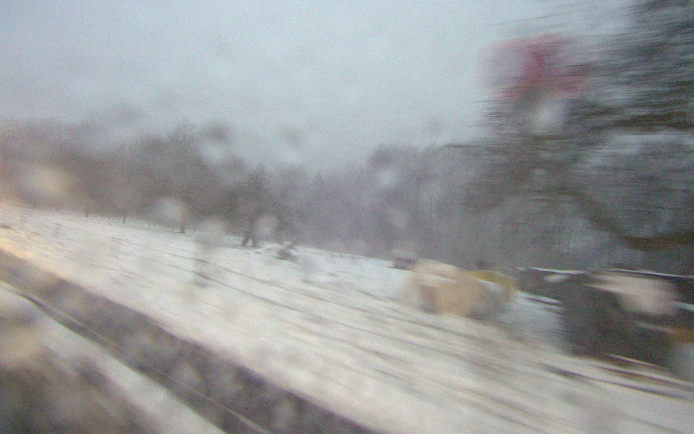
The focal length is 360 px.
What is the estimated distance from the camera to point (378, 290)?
435 inches

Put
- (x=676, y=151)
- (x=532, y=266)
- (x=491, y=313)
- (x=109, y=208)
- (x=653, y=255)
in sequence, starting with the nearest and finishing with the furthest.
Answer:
(x=532, y=266), (x=676, y=151), (x=653, y=255), (x=491, y=313), (x=109, y=208)

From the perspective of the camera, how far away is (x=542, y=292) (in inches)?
640

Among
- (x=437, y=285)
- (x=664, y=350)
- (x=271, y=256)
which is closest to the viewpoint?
(x=664, y=350)

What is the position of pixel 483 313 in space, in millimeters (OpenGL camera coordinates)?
(3169, -1958, -8374)

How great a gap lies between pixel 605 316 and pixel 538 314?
6.21 m

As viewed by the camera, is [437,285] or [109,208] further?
[109,208]

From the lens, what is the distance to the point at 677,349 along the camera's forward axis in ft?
16.8

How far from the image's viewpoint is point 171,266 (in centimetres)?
724

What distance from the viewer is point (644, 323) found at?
5.36 m

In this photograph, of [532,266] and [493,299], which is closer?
[532,266]

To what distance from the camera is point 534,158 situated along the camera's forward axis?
2.24 m

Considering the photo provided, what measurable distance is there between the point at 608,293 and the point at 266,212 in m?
20.2

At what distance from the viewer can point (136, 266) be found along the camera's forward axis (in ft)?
21.4

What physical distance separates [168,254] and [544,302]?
16.4 metres

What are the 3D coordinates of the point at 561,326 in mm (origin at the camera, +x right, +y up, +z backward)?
(5801, -2621, -9739)

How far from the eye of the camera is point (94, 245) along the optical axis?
876cm

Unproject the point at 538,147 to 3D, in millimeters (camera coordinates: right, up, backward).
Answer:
(1169, 468, -2196)

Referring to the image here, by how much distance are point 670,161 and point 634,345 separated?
370cm

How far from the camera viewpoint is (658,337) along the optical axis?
5264 millimetres

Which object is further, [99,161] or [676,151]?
[99,161]

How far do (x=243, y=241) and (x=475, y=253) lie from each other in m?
19.6

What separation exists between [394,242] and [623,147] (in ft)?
78.2
